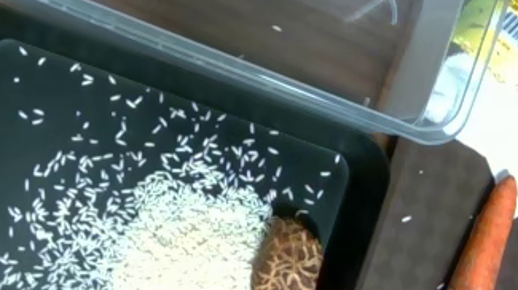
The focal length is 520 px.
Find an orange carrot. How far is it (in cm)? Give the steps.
Pixel: (475, 276)
Edge pixels: (457, 267), (494, 281)
Size in the image = √((494 − 457)² + (281 − 267)²) = 40 px
Real size ≈ 2.4 cm
Distance from the camera = focal length × real size / size in the image = 520 × 2.4 / 40 = 31.2 cm
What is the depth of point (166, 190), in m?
0.333
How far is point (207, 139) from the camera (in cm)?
33.7
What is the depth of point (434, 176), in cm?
35.1
